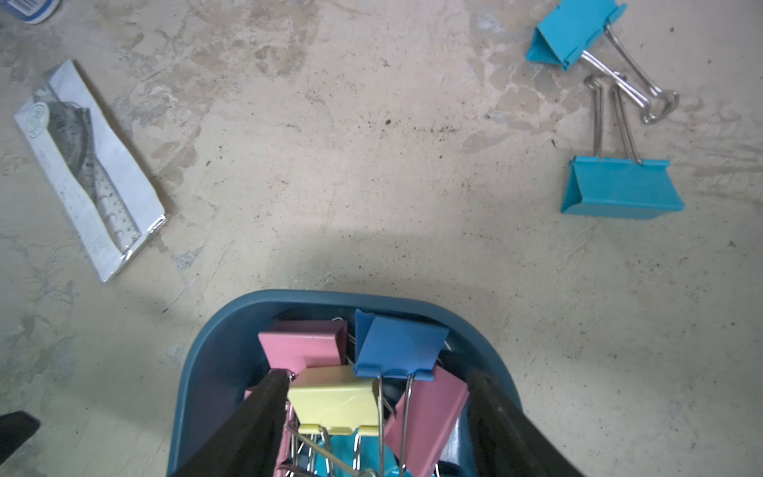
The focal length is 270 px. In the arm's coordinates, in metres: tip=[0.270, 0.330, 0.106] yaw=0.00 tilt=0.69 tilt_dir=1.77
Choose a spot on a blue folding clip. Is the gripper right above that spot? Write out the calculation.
Blue folding clip: pixel (399, 347)
Spot straight below the gripper: (394, 357)
Error right in the image ≈ 0.003 m
Error up in the image ≈ 0.004 m
Image right, in the arm's axes = (cos(yaw), sin(yaw)) = (cos(0.00), sin(0.00)) = (1.000, 0.000)
Image up, in the arm's axes = (-sin(yaw), cos(yaw)) = (0.000, 1.000)
Move = error right × image right + error up × image up = 0.003 × (1.000, 0.000) + 0.004 × (0.000, 1.000) = (0.003, 0.004) m
New position = tip + move = (0.270, 0.330) + (0.003, 0.004) = (0.273, 0.334) m
Distance to move = √(0.003² + 0.004²) = 0.005 m
Lined up (within 0.02 m)? 0.005 < 0.02, so yes
